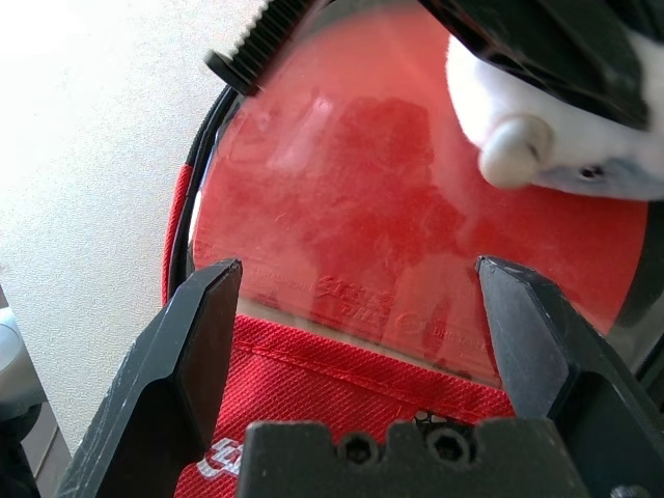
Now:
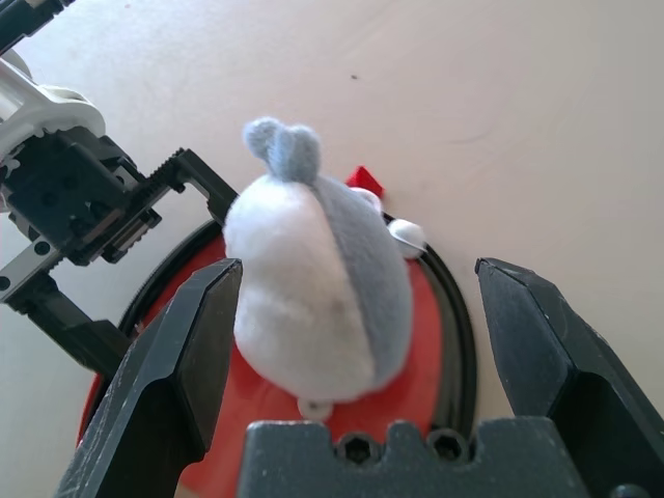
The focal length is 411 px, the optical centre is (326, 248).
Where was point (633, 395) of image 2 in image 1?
on the gripper
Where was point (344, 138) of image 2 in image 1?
out of view
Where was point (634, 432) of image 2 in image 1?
on the gripper
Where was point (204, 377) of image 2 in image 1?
on the gripper
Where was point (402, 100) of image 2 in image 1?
out of view
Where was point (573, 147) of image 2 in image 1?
out of view
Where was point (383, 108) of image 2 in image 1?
out of view
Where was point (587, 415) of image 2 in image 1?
on the gripper
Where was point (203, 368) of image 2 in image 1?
on the gripper
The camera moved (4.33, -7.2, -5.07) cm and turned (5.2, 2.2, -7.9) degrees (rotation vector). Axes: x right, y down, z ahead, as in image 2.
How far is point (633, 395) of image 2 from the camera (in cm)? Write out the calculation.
In image 1: it moves with the camera, so can't triangulate
Depth: about 7.0 cm
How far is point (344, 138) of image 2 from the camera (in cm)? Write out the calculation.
In image 1: out of view, so can't triangulate
Depth: about 27.2 cm
